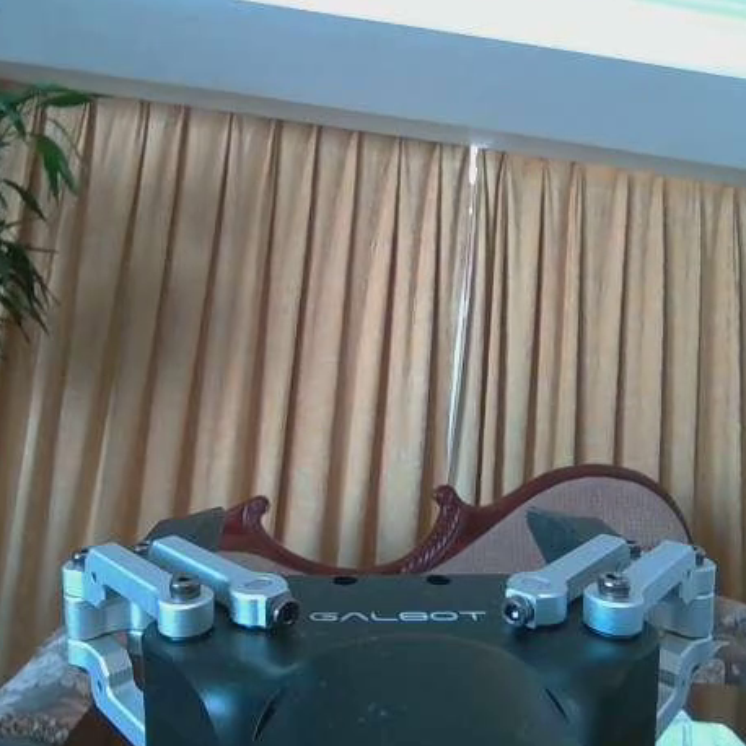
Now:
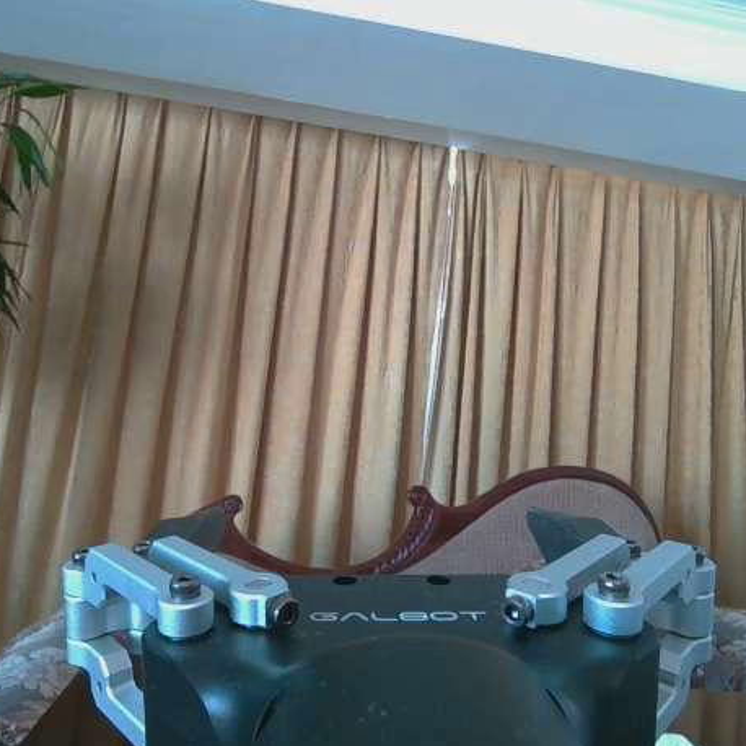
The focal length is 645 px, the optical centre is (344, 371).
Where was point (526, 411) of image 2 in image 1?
[551, 409]
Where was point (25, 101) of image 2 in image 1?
[51, 111]
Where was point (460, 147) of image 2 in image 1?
[480, 146]
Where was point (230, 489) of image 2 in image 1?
[256, 490]
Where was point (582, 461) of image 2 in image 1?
[609, 459]
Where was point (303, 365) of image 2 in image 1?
[327, 366]
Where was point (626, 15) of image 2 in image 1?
[648, 8]
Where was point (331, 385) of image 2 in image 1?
[355, 386]
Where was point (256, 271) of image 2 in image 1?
[279, 273]
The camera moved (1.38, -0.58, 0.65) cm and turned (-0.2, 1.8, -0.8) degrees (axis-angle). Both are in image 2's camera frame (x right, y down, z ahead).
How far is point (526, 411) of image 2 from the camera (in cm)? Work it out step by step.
Match in image 1: (551, 409)
Lens distortion: small
Corrected for the turn = (551, 409) rotated by (0.2, -1.8, 0.8) degrees = (528, 409)
Parallax in x = 528 - 526 = 2 px, too small to triangulate
Estimated depth ~ 261.4 cm
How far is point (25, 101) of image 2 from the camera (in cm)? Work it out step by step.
Match in image 1: (51, 111)
Lens distortion: small
Corrected for the turn = (51, 111) rotated by (0.2, -1.8, 0.8) degrees = (30, 100)
Parallax in x = 30 - 25 = 5 px, too small to triangulate
Estimated depth ~ 240.3 cm
